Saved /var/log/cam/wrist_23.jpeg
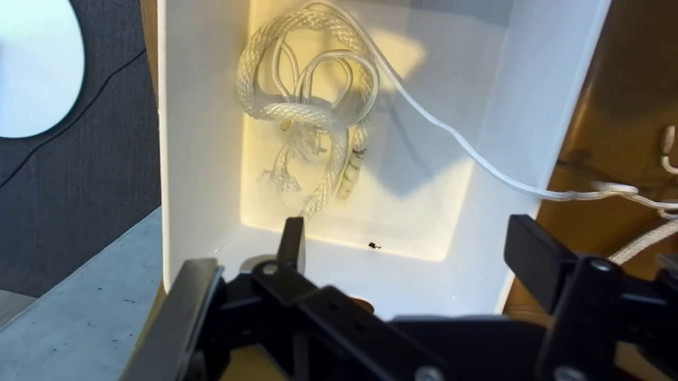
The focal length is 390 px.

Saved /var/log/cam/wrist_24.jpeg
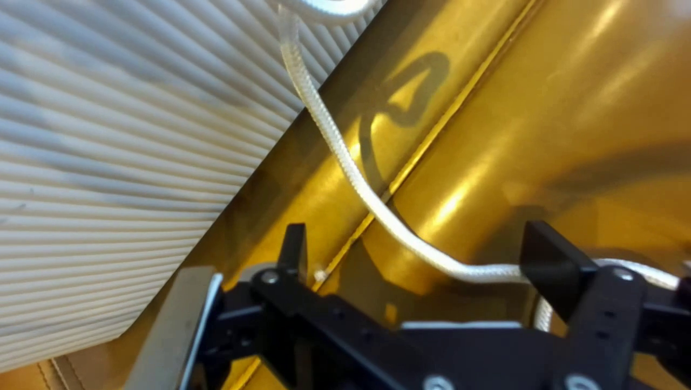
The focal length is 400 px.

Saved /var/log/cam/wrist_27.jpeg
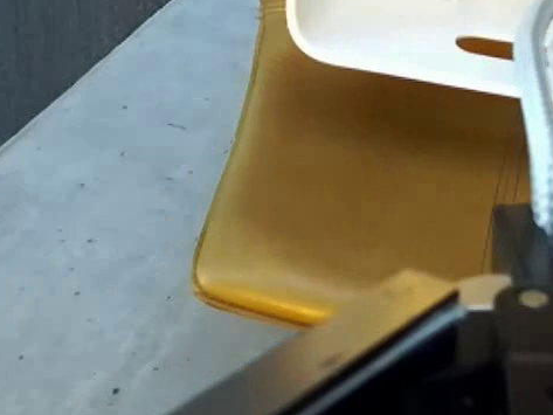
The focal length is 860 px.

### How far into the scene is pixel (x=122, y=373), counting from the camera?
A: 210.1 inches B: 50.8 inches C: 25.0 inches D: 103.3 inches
C

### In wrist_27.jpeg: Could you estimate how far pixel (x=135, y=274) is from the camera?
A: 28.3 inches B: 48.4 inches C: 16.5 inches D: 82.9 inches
A

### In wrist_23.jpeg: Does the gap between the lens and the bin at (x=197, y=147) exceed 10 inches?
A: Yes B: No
A

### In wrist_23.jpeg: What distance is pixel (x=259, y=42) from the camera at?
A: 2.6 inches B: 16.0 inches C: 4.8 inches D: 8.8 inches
B

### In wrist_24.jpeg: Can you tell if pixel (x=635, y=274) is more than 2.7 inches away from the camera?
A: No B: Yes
B

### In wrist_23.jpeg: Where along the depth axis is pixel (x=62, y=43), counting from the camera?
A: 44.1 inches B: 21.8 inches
A

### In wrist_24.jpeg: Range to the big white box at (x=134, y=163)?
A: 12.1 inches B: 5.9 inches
B

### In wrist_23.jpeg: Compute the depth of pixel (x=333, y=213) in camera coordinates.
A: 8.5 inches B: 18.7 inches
B

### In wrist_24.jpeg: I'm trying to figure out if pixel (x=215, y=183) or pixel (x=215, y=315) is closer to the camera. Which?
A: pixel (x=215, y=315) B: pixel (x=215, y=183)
A

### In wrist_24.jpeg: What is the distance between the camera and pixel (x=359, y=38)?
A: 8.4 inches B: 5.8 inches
A

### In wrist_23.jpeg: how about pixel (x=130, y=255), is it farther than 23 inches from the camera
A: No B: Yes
B

